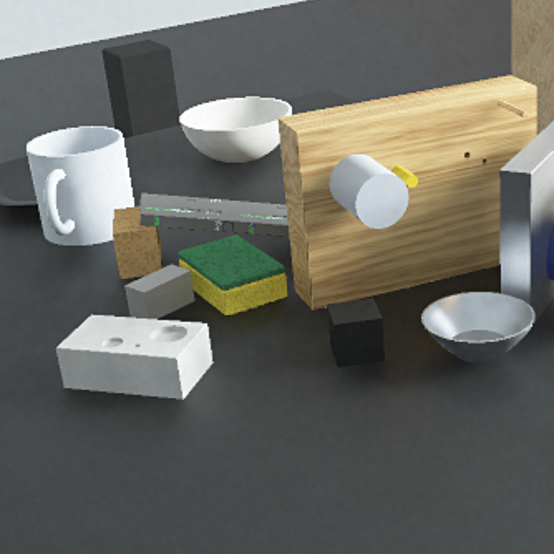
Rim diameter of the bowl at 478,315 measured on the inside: 8.0 cm
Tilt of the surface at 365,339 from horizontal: 90 deg
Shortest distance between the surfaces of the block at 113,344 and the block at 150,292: 5.4 cm
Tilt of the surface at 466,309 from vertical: 37 deg
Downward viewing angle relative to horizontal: 24 deg
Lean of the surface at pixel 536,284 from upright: 0 deg
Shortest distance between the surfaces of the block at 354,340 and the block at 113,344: 9.1 cm
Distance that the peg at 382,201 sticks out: 5.3 cm
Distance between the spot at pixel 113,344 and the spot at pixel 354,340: 17.6 cm
